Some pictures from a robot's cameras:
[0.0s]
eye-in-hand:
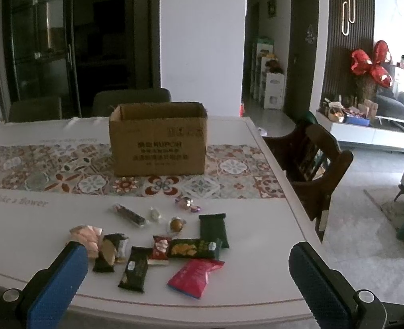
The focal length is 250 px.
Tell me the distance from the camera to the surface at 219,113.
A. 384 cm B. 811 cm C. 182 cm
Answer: C
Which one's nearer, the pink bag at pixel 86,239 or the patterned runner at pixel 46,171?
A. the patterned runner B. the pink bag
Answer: B
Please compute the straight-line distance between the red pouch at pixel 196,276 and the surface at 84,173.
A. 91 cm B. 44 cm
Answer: B
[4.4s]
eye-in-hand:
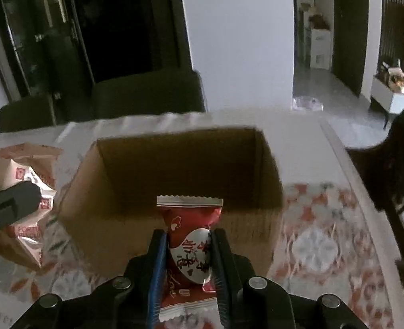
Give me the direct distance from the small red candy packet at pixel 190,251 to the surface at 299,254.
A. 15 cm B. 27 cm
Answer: B
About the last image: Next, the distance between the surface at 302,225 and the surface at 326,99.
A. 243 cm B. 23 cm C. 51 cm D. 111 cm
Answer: A
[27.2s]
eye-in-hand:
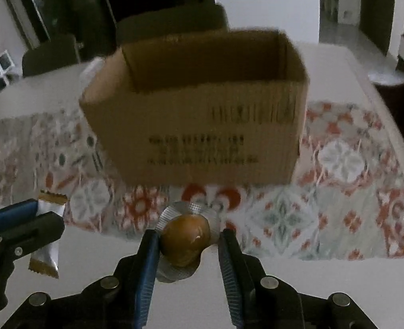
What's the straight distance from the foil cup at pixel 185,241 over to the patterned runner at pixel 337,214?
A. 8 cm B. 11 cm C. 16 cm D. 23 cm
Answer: D
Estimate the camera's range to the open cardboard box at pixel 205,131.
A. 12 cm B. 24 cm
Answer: B
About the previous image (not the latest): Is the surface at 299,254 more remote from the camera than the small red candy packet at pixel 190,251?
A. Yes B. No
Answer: A
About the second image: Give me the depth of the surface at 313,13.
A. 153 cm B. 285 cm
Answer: B
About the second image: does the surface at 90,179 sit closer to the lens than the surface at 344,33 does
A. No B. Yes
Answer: B
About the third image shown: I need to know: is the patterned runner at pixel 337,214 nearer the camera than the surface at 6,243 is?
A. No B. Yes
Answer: A
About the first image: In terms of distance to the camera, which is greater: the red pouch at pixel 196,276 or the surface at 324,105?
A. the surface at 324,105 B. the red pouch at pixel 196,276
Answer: A
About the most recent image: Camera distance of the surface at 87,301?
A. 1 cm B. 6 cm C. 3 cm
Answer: B
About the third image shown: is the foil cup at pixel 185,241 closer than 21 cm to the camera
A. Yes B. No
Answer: A
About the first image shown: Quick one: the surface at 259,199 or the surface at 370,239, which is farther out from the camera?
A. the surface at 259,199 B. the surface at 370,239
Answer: B
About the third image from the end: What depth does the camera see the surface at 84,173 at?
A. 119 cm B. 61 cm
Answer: B
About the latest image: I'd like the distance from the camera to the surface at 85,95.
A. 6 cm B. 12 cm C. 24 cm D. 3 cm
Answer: C
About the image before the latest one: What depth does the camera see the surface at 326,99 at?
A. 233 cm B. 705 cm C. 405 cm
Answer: A
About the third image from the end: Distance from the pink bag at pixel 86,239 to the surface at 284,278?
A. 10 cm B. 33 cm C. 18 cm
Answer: B
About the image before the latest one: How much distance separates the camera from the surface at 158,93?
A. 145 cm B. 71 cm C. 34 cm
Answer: B
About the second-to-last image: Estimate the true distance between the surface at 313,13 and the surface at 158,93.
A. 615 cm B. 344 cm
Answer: B
